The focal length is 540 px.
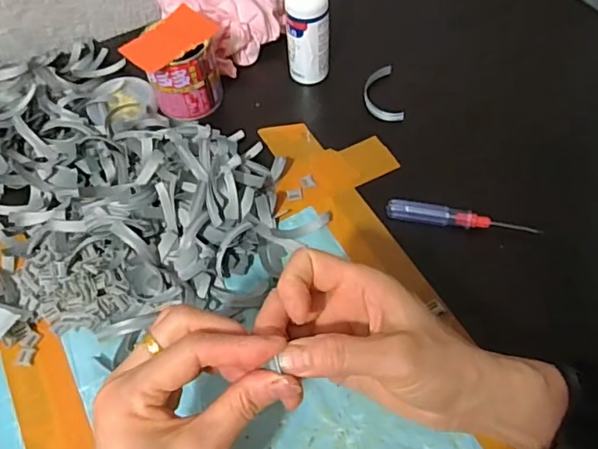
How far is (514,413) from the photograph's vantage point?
0.295 m

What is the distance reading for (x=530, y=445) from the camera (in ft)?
0.982

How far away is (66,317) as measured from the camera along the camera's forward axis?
1.339 feet

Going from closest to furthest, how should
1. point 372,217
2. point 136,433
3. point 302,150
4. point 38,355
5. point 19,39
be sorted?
1. point 136,433
2. point 38,355
3. point 372,217
4. point 302,150
5. point 19,39

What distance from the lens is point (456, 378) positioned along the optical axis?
277 millimetres

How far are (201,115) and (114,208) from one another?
0.136 metres

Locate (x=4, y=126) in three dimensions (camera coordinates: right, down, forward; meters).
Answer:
(-0.272, -0.090, 0.495)

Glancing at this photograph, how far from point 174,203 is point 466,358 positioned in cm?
25.8

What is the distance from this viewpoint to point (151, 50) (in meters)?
0.471

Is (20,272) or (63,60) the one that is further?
(63,60)

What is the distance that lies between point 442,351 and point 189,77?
33.1cm

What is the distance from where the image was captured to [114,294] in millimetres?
411

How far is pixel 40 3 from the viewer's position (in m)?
0.539

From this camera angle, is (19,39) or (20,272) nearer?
(20,272)

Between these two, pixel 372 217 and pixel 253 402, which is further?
pixel 372 217

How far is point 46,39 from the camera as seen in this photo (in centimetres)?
56.6

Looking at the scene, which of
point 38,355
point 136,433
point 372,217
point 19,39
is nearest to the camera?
point 136,433

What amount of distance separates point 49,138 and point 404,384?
392 millimetres

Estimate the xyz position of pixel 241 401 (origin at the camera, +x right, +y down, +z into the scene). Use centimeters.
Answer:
(-2.8, 8.7, 26.5)

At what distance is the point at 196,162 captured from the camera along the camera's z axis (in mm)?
457

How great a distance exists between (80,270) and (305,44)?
11.05 inches

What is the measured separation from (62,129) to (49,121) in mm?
13

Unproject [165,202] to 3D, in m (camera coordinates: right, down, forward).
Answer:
(-0.108, -0.018, 0.433)
